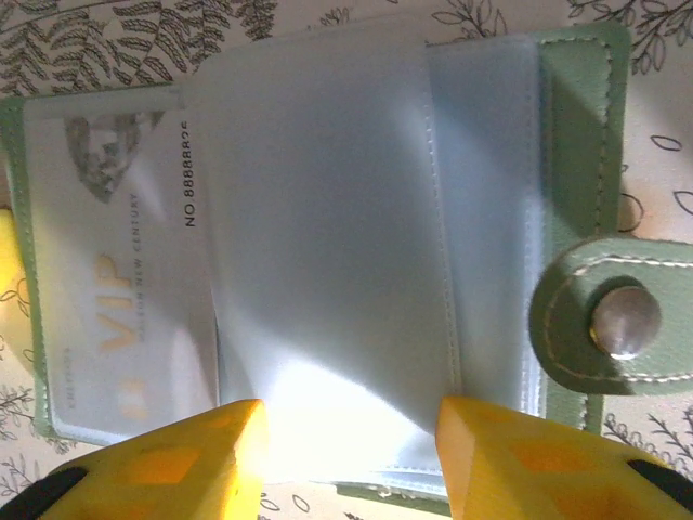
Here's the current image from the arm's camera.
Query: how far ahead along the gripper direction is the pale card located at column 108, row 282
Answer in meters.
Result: Approx. 0.030 meters.
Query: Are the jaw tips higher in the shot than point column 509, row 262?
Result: No.
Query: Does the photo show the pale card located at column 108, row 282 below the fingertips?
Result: No.
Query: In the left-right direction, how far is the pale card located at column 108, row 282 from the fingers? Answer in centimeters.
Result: Left: 6.5 centimeters.
